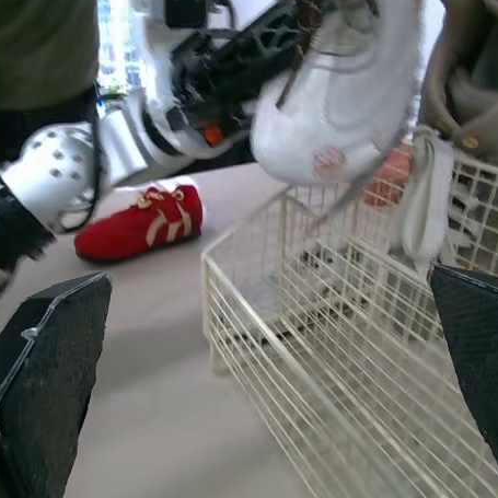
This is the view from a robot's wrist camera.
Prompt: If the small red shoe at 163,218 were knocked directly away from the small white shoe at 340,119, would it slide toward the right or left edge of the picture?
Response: left

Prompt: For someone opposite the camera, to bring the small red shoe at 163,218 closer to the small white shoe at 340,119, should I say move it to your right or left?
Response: left

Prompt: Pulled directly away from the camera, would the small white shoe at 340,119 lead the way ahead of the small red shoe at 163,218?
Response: no

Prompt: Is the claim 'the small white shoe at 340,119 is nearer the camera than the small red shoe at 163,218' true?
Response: yes

